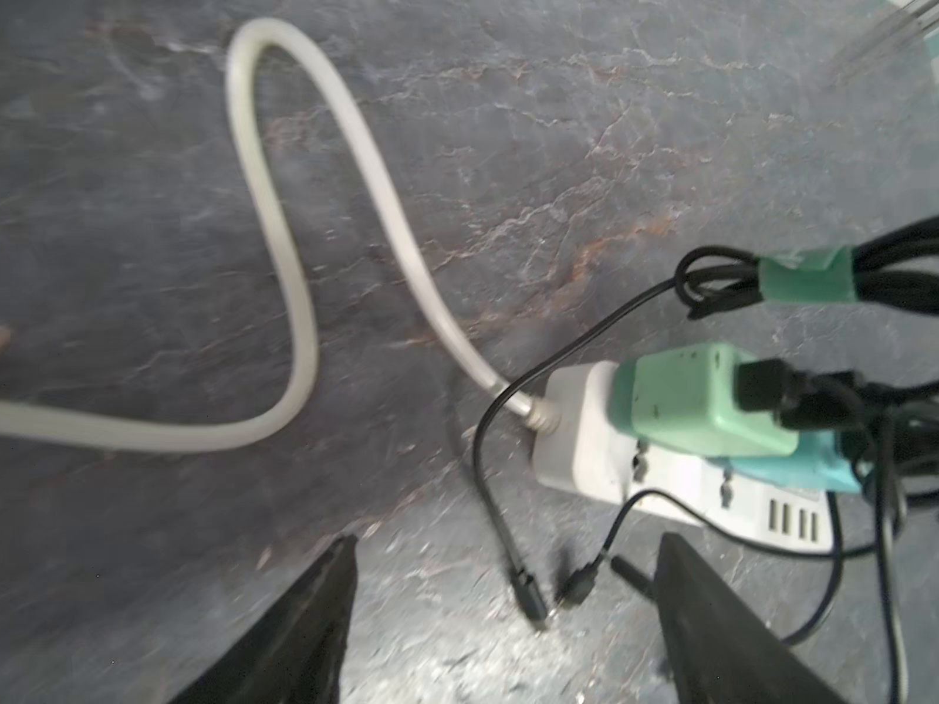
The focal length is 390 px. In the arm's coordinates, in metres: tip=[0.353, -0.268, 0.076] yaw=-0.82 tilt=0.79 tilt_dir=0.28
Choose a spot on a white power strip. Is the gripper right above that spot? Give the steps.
White power strip: at (581, 444)
Going straight down, the gripper lands at: (438, 518)
Error right in the picture ≈ 0.044 m
Error up in the picture ≈ 0.025 m
Picture right, in the arm's axes = (cos(yaw), sin(yaw)) = (cos(-0.82), sin(-0.82)) = (0.682, -0.731)
Picture up, in the arm's axes = (-sin(yaw), cos(yaw)) = (0.731, 0.682)
Move = error right × picture right + error up × picture up = 0.044 × (0.682, -0.731) + 0.025 × (0.731, 0.682) = (0.048, -0.015) m
Goal = tip + move = (0.353, -0.268) + (0.048, -0.015) = (0.401, -0.283) m
Length of the move = √(0.048² + (-0.015)²) = 0.050 m
Lined up (within 0.02 m)? 0.050 ≥ 0.02, so no
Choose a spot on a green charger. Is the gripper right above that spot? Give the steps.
Green charger: at (698, 397)
Going straight down, the gripper lands at: (438, 518)
Error right in the picture ≈ 0.057 m
Error up in the picture ≈ 0.039 m
Picture right, in the arm's axes = (cos(yaw), sin(yaw)) = (cos(-0.82), sin(-0.82)) = (0.682, -0.731)
Picture up, in the arm's axes = (-sin(yaw), cos(yaw)) = (0.731, 0.682)
Move = error right × picture right + error up × picture up = 0.057 × (0.682, -0.731) + 0.039 × (0.731, 0.682) = (0.067, -0.015) m
Goal = tip + move = (0.353, -0.268) + (0.067, -0.015) = (0.420, -0.283) m
Length of the move = √(0.067² + (-0.015)²) = 0.069 m
Lined up (within 0.02 m)? 0.069 ≥ 0.02, so no
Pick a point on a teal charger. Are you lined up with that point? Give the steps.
Teal charger: at (789, 469)
Going straight down, the gripper lands at: (438, 518)
Error right in the picture ≈ 0.104 m
Error up in the picture ≈ 0.018 m
Picture right, in the arm's axes = (cos(yaw), sin(yaw)) = (cos(-0.82), sin(-0.82)) = (0.682, -0.731)
Picture up, in the arm's axes = (-sin(yaw), cos(yaw)) = (0.731, 0.682)
Move = error right × picture right + error up × picture up = 0.104 × (0.682, -0.731) + 0.018 × (0.731, 0.682) = (0.084, -0.064) m
Goal = tip + move = (0.353, -0.268) + (0.084, -0.064) = (0.437, -0.332) m
Length of the move = √(0.084² + (-0.064)²) = 0.106 m
Lined up (within 0.02 m)? 0.106 ≥ 0.02, so no
